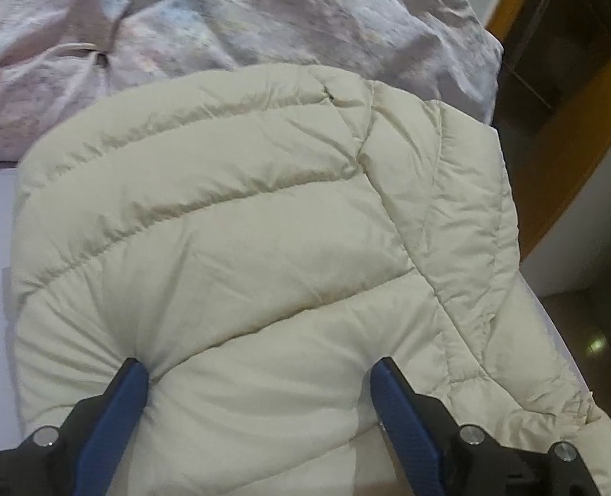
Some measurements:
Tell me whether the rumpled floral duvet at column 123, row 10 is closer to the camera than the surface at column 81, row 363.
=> Nope.
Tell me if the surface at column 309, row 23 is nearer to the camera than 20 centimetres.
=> Nope.
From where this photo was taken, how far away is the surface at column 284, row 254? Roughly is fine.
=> Approx. 11 centimetres.
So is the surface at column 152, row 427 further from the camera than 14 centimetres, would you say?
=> Nope.
